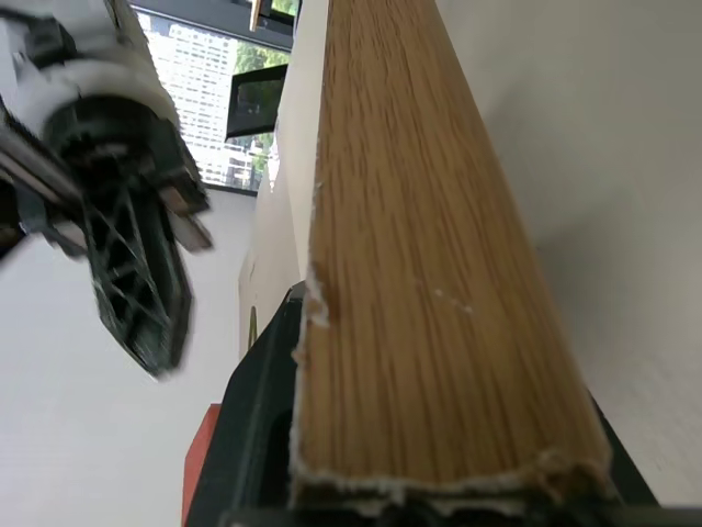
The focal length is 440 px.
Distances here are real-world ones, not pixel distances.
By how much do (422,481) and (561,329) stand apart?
3.1 cm

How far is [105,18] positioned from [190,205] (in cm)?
9.3

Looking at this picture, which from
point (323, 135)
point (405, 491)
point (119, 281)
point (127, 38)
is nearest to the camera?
point (405, 491)

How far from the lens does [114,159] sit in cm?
15.6

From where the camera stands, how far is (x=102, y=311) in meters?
0.136

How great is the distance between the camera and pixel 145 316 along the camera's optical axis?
5.33 inches

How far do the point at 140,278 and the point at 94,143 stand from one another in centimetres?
5.5

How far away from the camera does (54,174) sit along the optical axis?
144mm

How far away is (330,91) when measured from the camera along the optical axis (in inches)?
3.45

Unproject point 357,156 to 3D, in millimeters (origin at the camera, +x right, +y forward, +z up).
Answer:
(1, 74, 19)

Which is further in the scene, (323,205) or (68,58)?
(68,58)

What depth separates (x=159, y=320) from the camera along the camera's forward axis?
0.135 m

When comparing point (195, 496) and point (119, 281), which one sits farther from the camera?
point (119, 281)

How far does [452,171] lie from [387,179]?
0.013 m

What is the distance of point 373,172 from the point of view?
7.2 cm

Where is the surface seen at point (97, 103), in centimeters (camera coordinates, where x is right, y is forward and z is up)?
(-9.6, 16.1, 6.1)

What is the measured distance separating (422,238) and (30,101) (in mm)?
169

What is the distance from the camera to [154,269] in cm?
14.1

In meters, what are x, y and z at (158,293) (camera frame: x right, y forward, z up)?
(-0.062, 0.138, -0.009)

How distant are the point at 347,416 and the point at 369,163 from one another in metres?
0.041

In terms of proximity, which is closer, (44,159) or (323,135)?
(323,135)

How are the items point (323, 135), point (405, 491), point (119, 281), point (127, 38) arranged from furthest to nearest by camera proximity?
1. point (127, 38)
2. point (119, 281)
3. point (323, 135)
4. point (405, 491)

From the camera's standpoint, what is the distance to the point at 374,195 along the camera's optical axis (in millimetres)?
69
